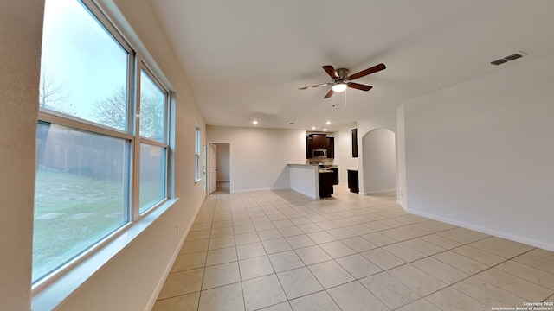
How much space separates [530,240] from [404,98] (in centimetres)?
304

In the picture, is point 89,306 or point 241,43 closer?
point 89,306

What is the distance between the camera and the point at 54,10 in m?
0.83

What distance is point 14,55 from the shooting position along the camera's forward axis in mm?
568

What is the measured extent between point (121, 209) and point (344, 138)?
27.5 feet

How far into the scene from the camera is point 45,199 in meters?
0.77

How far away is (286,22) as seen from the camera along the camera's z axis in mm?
1810

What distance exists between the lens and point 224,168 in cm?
1015

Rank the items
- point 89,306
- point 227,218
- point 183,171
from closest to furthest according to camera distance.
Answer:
1. point 89,306
2. point 183,171
3. point 227,218

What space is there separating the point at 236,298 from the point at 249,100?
3513mm

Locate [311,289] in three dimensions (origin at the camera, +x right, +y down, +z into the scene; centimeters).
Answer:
(35, 137, 180)

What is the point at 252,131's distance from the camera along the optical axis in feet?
23.3

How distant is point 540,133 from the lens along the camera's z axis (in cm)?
254

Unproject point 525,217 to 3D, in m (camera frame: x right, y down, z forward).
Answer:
(3.74, 0.93, 2.66)

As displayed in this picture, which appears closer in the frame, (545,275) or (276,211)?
(545,275)

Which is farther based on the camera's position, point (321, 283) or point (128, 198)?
point (321, 283)

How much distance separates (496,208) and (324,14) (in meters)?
4.08

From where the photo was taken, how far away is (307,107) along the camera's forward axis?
14.9ft

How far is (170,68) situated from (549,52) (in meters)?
4.96

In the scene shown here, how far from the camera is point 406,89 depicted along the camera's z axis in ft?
11.5

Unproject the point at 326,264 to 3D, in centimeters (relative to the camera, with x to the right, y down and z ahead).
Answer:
(62, 136, 221)

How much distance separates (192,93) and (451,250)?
16.4 feet

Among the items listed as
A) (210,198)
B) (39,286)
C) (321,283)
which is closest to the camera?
(39,286)
